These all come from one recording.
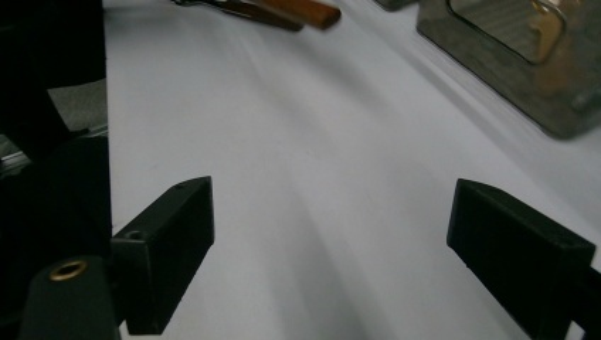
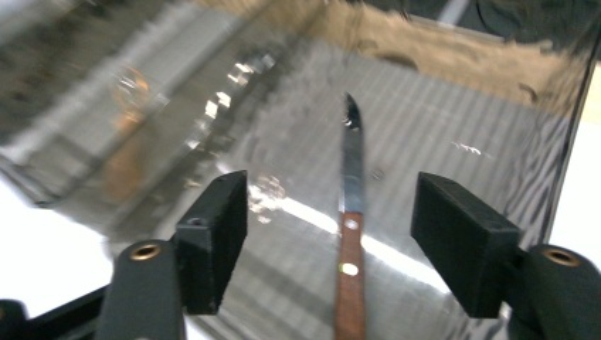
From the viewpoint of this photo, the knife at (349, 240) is 0.193m away.
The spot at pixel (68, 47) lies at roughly 0.310m from the camera.
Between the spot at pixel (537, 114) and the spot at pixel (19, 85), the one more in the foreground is the spot at pixel (537, 114).
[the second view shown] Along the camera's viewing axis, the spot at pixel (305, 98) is 0.259m out.
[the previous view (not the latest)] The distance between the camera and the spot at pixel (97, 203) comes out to 0.278m.
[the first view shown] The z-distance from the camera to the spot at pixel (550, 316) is 0.065m.
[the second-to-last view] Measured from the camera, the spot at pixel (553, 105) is 0.175m away.
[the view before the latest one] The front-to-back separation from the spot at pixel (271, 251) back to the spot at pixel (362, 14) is 0.122m.
